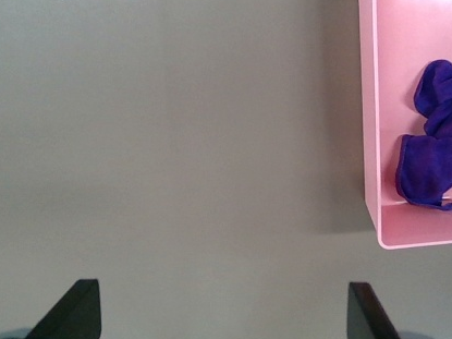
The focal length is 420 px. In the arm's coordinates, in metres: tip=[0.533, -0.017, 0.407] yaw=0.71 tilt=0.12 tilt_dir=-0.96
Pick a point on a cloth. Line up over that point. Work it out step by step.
Cloth: pixel (449, 131)
Where the gripper would land: (248, 110)
Gap right in the picture ≈ 0.252 m
Gap up in the picture ≈ -0.021 m
Picture right, in the arm's axes = (cos(yaw), sin(yaw)) = (cos(0.71), sin(0.71)) = (0.758, 0.652)
Picture up, in the arm's axes = (-sin(yaw), cos(yaw)) = (-0.652, 0.758)
Move = gap right × picture right + gap up × picture up = 0.252 × (0.758, 0.652) + (-0.021) × (-0.652, 0.758) = (0.205, 0.148) m
New position = tip + move = (0.533, -0.017) + (0.205, 0.148) = (0.738, 0.131) m
Distance to move = √(0.205² + 0.148²) = 0.253 m
Lined up to begin with (within 0.02 m)? 0.253 ≥ 0.02, so no
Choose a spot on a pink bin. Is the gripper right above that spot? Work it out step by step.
Pink bin: pixel (374, 94)
Where the gripper would land: (248, 110)
Gap right in the picture ≈ 0.141 m
Gap up in the picture ≈ 0.033 m
Picture right, in the arm's axes = (cos(yaw), sin(yaw)) = (cos(0.71), sin(0.71)) = (0.758, 0.652)
Picture up, in the arm's axes = (-sin(yaw), cos(yaw)) = (-0.652, 0.758)
Move = gap right × picture right + gap up × picture up = 0.141 × (0.758, 0.652) + 0.033 × (-0.652, 0.758) = (0.085, 0.117) m
New position = tip + move = (0.533, -0.017) + (0.085, 0.117) = (0.618, 0.100) m
Distance to move = √(0.085² + 0.117²) = 0.145 m
Lined up (within 0.02 m)? 0.145 ≥ 0.02, so no
